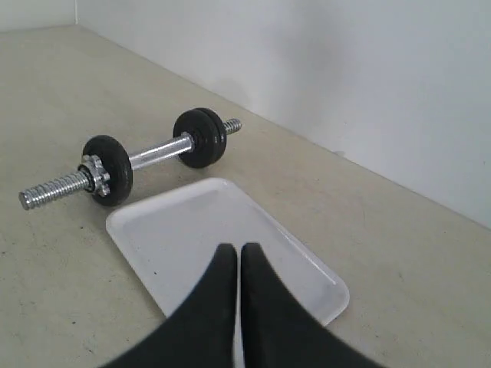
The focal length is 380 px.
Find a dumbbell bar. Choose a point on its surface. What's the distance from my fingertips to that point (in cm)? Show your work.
Where the fingertips would meet: at (242, 268), depth ≈ 12.0 cm
Dumbbell bar: at (104, 172), depth ≈ 45.6 cm
Forward = object depth − fingertip depth = 45.6 − 12.0 = 33.6 cm
Right of the fingertips ≈ -16.7 cm
Down from the fingertips ≈ -2.6 cm
Distance = √(forward² + right² + down²) = √(33.6² + (-16.7)² + (-2.6)²) = 37.6 cm
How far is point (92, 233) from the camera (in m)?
0.451
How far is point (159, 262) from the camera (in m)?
0.433
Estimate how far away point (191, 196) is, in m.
0.539
